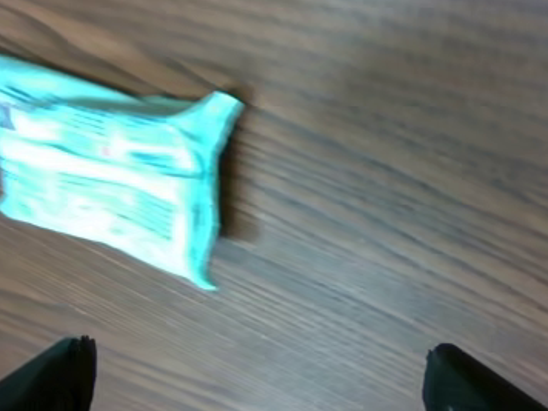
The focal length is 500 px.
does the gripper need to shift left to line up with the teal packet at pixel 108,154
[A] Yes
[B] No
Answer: A
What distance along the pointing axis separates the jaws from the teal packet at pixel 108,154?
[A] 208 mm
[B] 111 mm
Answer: B
